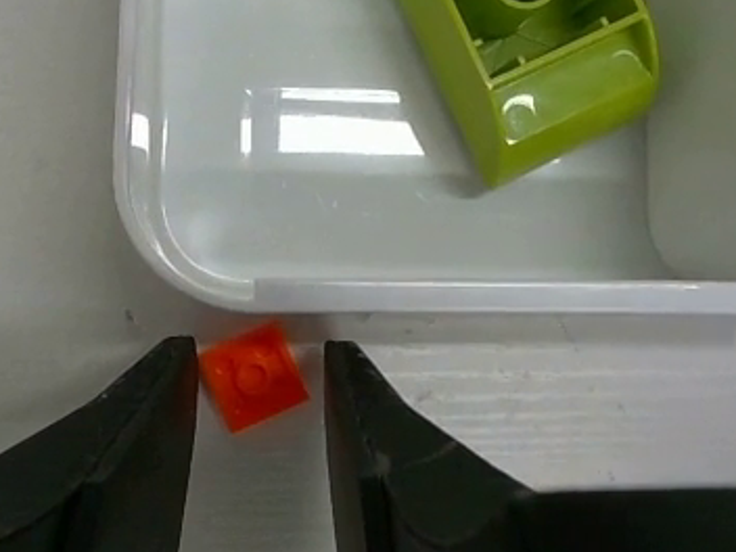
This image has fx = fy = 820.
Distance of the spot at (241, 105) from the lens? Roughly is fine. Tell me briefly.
Roughly 15 centimeters.
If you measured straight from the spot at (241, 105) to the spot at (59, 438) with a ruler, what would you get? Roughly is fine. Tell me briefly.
Best guess: 8 centimeters.
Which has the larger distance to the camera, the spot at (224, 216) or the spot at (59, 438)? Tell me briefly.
I think the spot at (224, 216).
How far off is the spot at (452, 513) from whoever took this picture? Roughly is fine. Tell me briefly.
About 7 centimeters.
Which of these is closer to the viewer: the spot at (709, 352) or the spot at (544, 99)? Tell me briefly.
Going with the spot at (544, 99).
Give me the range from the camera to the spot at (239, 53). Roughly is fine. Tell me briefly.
The spot at (239, 53) sits about 15 centimeters away.
